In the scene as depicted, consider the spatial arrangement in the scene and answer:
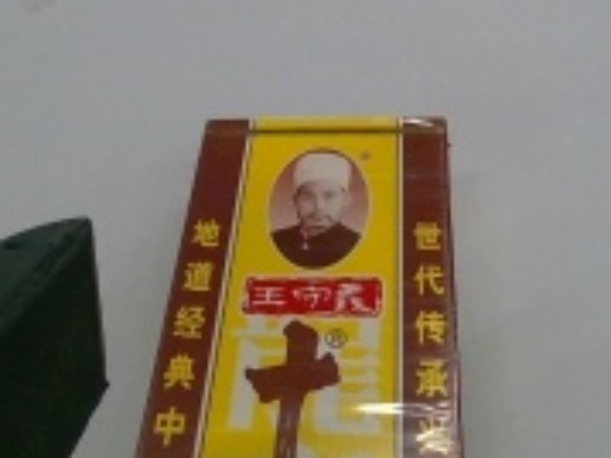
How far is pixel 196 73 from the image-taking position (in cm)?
22.9

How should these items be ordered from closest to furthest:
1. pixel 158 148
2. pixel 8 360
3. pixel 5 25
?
pixel 8 360
pixel 158 148
pixel 5 25

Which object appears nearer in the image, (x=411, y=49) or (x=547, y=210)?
(x=547, y=210)

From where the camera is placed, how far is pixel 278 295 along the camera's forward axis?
6.00 inches

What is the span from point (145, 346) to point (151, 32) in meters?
0.115

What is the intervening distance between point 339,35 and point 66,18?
0.094 metres

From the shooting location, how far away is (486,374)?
0.163 metres

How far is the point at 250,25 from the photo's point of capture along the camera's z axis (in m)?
0.240

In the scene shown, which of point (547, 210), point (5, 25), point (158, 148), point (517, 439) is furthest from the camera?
point (5, 25)

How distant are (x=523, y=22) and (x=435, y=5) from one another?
0.029 meters

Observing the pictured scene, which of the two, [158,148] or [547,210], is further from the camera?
[158,148]

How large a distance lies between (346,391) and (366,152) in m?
0.059

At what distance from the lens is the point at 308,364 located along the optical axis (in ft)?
0.468

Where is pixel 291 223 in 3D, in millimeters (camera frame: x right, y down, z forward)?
(-3, -1, 163)

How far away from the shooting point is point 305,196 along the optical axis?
167 mm

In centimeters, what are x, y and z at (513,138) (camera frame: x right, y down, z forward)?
(5.7, -2.5, 20.2)

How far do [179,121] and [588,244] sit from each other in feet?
0.388

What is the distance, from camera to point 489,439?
154mm

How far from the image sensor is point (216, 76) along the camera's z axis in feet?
0.746

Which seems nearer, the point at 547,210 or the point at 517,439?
the point at 517,439

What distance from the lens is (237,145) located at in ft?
0.581

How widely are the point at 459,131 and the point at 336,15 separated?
6.3 cm

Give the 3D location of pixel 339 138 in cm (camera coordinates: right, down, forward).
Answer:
(0.8, -2.2, 17.6)
